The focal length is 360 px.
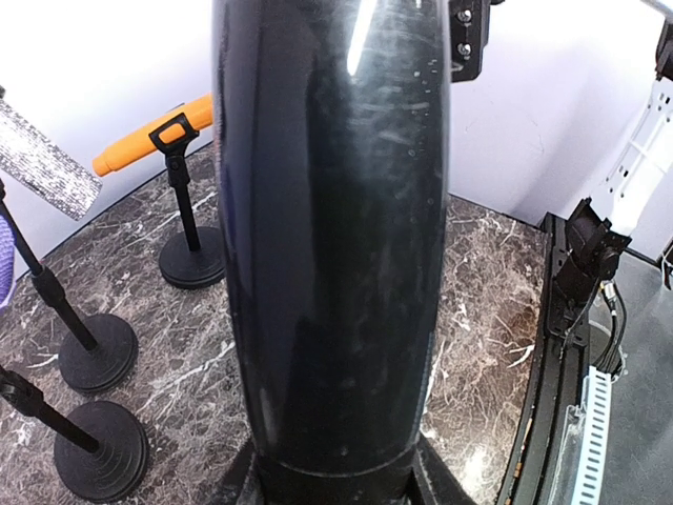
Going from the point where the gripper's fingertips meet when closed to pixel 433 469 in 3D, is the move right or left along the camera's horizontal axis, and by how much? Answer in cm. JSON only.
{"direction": "right", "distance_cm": 2.1}

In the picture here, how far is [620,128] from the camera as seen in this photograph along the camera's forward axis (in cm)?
45.8

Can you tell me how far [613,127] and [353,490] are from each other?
2.267ft

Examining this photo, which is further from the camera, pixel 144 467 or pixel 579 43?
pixel 579 43

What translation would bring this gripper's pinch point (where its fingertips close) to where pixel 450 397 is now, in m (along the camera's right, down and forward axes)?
(0.131, 0.101, 0.264)

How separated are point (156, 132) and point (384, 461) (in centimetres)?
37.0

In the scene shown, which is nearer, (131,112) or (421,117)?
(421,117)

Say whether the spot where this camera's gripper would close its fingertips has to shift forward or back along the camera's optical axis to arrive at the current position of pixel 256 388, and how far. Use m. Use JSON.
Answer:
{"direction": "back", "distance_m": 0.032}

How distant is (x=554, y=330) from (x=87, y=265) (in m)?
0.679

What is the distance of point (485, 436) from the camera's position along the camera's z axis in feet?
1.055

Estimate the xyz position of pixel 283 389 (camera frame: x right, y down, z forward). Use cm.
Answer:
(-0.7, 2.3, 5.8)

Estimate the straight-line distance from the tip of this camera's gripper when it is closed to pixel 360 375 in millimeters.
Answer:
50

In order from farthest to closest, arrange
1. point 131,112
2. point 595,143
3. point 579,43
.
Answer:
point 131,112 > point 595,143 > point 579,43

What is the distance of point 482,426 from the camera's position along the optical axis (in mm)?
330

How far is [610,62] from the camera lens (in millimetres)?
408

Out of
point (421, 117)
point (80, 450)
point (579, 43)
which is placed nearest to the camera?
point (421, 117)

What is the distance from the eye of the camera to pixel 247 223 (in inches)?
2.03

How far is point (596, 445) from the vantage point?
295 millimetres

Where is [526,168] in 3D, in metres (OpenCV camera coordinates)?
(0.378, -0.162, 0.603)

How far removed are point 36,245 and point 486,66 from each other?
0.836m

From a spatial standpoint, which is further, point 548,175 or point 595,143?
point 548,175

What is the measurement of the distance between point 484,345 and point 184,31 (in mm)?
752

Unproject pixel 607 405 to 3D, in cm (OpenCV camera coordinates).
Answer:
(35.1, 19.0, 33.0)

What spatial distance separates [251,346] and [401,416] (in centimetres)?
3.1

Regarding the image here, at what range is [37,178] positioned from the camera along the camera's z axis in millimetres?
190

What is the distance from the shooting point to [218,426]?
323 millimetres

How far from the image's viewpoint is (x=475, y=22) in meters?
0.140
